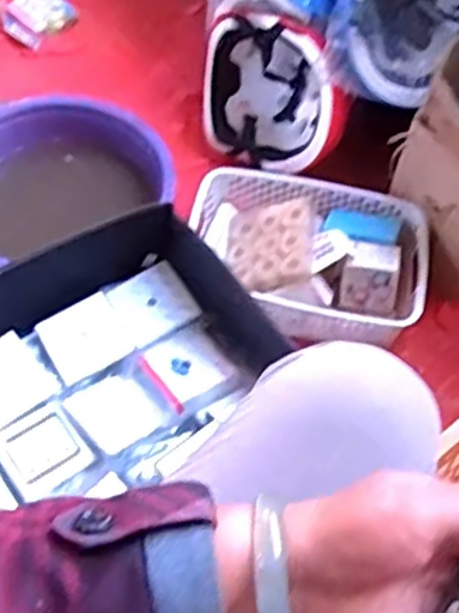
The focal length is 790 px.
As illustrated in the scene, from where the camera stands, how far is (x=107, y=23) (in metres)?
1.331

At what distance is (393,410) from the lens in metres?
0.470

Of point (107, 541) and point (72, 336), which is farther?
point (72, 336)

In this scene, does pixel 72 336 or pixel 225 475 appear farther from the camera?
pixel 72 336

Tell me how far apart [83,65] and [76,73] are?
0.064 ft

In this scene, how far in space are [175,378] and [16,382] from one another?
17.7 centimetres

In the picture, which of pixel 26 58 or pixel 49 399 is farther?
pixel 26 58

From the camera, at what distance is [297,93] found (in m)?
1.180

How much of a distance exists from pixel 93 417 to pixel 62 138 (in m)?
0.438

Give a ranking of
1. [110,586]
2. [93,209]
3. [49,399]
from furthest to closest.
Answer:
[93,209] → [49,399] → [110,586]

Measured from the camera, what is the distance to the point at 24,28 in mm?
1321

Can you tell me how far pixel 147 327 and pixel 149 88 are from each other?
49.3 centimetres

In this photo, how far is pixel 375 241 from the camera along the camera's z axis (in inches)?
39.77

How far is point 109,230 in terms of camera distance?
2.994 feet

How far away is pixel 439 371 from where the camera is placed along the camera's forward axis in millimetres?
1046

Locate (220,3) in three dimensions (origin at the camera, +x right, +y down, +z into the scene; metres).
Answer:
(-0.011, -0.411, 1.111)

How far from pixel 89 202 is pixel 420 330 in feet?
1.662

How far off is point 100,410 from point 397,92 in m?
0.557

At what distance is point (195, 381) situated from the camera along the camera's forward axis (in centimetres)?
88.4

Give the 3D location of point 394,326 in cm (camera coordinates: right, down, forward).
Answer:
(20.2, 2.5, 95.7)

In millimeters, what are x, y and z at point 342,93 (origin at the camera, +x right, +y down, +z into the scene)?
(146, -271, 1029)

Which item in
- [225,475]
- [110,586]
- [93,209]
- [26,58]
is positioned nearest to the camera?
[110,586]

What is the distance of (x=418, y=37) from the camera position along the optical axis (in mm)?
1055
